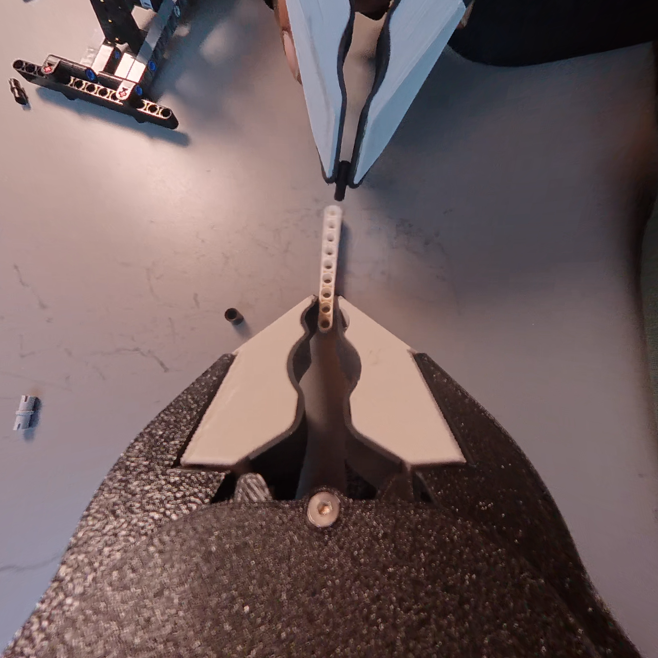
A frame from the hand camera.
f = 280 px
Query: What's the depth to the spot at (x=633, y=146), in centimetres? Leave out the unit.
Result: 17.7
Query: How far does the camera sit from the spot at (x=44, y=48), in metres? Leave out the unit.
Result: 0.189
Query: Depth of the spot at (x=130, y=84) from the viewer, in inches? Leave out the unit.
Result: 6.5
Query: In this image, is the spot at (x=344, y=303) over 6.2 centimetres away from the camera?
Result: yes
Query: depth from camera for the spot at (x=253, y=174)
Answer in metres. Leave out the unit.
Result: 0.172
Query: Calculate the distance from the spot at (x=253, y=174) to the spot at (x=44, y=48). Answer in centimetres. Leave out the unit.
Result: 17.0
